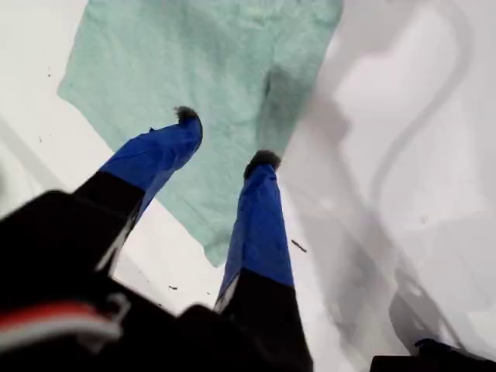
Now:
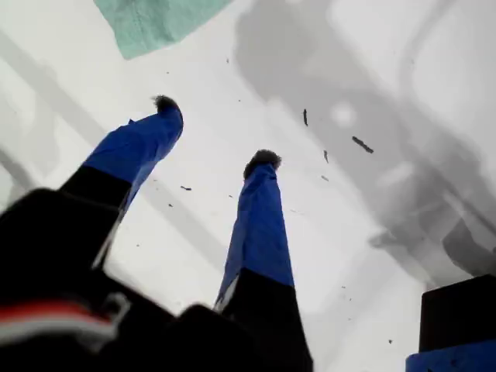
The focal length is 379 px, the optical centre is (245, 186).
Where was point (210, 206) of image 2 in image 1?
[191, 303]
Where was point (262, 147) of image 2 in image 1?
hidden
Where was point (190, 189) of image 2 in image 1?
[176, 288]
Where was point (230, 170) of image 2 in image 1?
[208, 272]
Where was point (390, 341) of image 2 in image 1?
out of view
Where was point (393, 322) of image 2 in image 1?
out of view
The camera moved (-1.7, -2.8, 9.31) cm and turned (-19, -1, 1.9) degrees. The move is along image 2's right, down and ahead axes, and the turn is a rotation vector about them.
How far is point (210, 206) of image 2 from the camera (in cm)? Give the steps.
Same point in image 1: (191, 303)
Lens distortion: small
Without the rotation = (191, 303) rotated by (19, 1, -1.9) degrees = (202, 175)
Shift in y = 175 - 206 = -31 px
Pixels from centre = 175 - 186 = -11 px
Depth = (focal length * move down - pixels from centre * move ahead) / shift = (379 * (-2.8) - (-11) * 9.31) / (-31) = (-1061.2 - (-102.41)) / (-31) = -958.79 / (-31) = 30.9 cm
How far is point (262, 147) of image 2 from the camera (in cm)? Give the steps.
Same point in image 1: hidden, so can't triangulate
Estimated depth ~ 25.4 cm
